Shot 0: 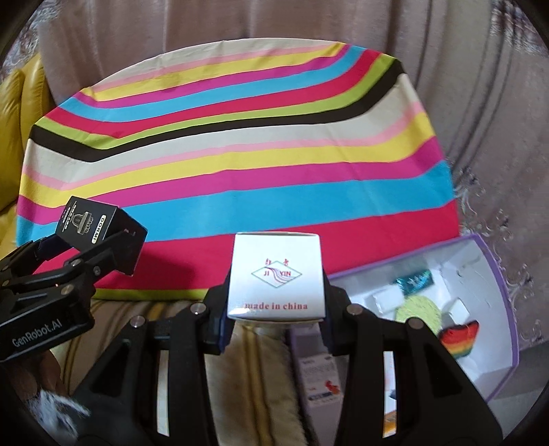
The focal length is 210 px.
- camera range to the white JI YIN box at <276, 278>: 8.5 cm
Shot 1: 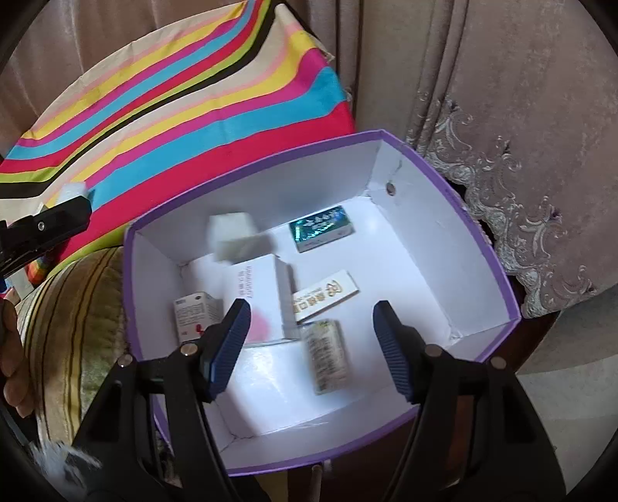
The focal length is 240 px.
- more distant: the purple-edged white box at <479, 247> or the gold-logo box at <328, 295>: The gold-logo box
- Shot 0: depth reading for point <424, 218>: 23.8 cm
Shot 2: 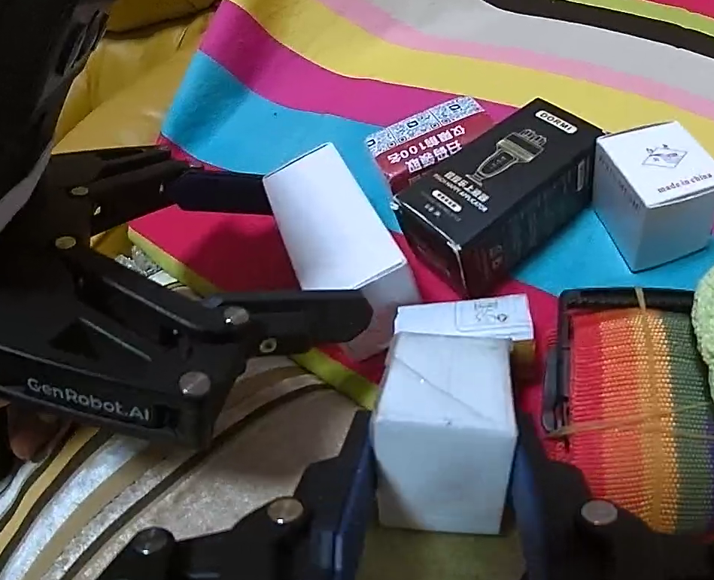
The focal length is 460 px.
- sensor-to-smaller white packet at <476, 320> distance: 14.3 cm
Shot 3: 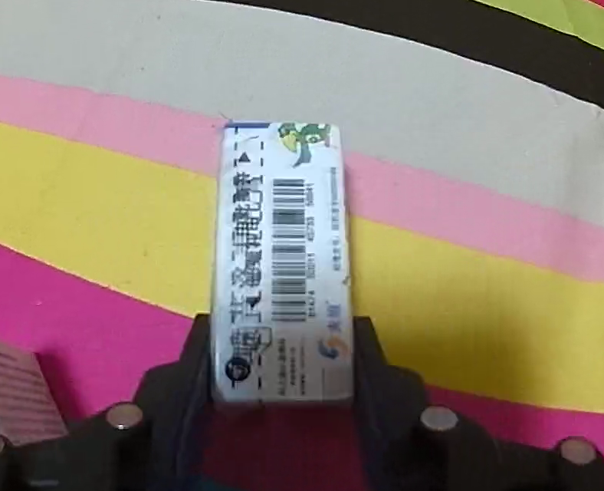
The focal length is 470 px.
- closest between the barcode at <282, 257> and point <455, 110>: The barcode at <282, 257>
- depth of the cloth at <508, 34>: 18.0 cm
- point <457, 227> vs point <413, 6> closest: Point <457, 227>
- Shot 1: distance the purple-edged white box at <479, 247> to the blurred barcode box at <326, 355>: 17.9 cm
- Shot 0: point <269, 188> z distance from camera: 26.9 cm
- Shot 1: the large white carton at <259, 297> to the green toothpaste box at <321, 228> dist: 11.0 cm
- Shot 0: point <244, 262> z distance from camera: 8.9 cm
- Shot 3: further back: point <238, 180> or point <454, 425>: Point <238, 180>
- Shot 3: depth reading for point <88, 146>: 15.1 cm
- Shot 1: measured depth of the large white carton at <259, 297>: 22.4 cm
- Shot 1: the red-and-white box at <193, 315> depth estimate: 22.1 cm
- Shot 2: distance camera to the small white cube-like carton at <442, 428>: 9.7 cm
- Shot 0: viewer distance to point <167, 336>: 6.3 cm
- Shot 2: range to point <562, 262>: 17.6 cm
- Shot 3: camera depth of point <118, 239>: 13.9 cm
